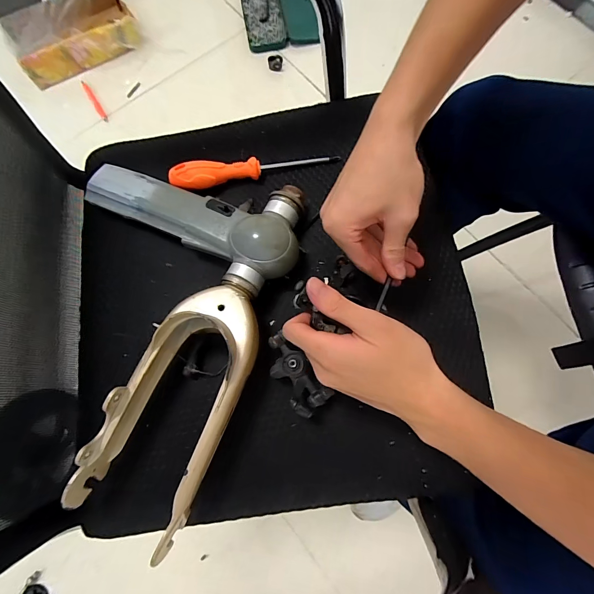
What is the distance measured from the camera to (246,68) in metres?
1.027

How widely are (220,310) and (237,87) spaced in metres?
0.977

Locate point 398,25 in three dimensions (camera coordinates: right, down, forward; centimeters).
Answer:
(35.1, -94.1, 114.4)

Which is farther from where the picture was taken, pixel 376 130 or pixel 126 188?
pixel 126 188

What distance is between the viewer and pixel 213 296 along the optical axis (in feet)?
1.061

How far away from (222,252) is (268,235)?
54 millimetres

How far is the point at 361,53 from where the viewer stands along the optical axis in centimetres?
114.7

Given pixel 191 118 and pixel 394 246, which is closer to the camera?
pixel 394 246

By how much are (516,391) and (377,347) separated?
0.788m

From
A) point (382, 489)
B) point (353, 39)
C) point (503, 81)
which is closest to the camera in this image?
point (382, 489)

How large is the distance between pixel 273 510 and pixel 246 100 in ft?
3.595

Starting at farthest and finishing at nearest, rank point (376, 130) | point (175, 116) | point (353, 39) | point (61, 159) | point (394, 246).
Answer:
point (353, 39) > point (175, 116) > point (61, 159) > point (394, 246) > point (376, 130)

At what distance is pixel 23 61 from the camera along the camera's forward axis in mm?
937

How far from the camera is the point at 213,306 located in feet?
1.049

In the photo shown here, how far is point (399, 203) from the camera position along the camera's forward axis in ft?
0.827

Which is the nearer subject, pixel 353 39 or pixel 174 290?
pixel 174 290

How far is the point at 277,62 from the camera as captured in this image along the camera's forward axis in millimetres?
1012

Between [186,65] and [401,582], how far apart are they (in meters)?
1.425

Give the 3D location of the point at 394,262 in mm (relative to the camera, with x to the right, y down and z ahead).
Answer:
(85, -30, 289)

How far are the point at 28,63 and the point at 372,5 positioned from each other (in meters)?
1.088

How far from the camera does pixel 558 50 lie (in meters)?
1.002

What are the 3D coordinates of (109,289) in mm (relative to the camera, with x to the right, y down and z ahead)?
(-222, -9, 392)

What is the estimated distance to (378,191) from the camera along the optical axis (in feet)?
0.814
